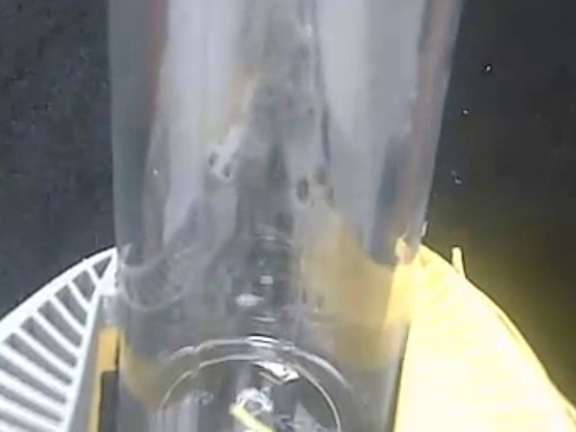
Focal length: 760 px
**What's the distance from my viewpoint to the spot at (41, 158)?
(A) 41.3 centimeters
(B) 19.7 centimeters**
B

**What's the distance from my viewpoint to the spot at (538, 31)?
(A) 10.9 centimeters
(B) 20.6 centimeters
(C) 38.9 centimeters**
B

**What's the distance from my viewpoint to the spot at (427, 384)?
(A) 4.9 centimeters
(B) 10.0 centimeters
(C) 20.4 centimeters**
B

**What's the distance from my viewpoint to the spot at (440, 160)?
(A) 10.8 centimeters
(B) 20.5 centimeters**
B

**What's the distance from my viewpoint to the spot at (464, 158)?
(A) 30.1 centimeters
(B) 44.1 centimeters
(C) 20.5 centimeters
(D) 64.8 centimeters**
C

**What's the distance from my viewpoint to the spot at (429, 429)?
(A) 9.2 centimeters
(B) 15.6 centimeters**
A

